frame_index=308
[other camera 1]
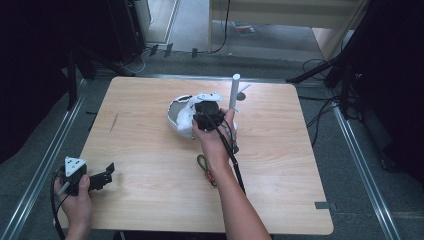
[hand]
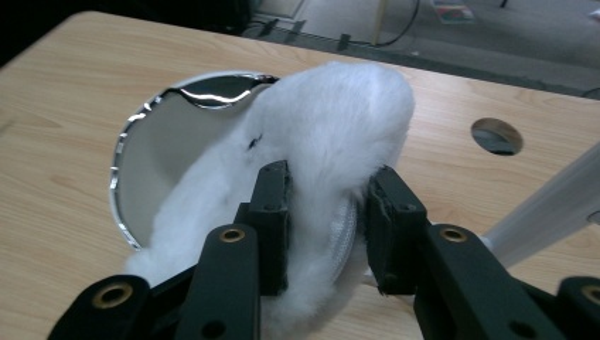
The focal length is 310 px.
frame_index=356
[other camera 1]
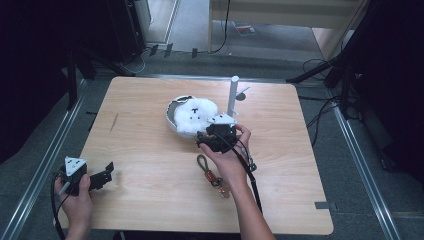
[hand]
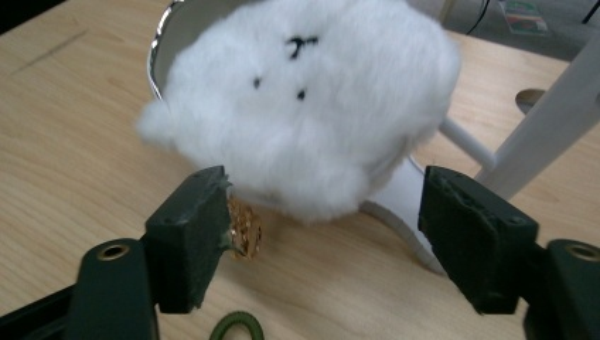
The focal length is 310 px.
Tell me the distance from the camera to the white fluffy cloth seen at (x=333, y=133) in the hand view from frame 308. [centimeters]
It's roughly 9.8 cm from the lens.

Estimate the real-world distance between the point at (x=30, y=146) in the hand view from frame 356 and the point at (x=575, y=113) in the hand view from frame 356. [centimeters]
About 35.5 cm, straight-line.

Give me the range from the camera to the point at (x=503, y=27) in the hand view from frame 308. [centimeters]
152.5 cm.

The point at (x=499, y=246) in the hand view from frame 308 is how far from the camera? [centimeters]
13.6 cm or so.

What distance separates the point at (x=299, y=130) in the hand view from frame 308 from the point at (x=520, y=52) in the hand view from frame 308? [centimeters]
Best guess: 174.7 cm.

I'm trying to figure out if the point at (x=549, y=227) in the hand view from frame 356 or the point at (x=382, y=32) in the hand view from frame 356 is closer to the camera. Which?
The point at (x=382, y=32) in the hand view from frame 356 is closer to the camera.

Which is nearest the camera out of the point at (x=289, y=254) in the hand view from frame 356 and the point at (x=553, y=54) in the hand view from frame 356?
The point at (x=289, y=254) in the hand view from frame 356 is in front.

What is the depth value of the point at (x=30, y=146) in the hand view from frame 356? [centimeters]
It's about 25.5 cm away.

